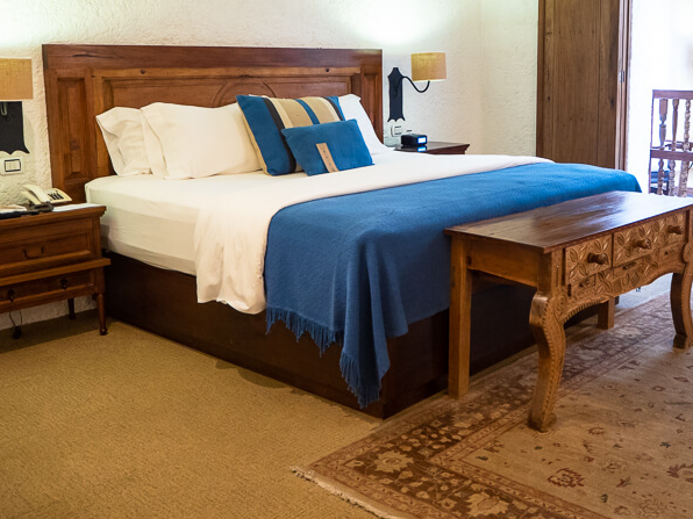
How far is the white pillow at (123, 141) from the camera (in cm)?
390.8
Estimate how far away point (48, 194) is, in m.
3.555
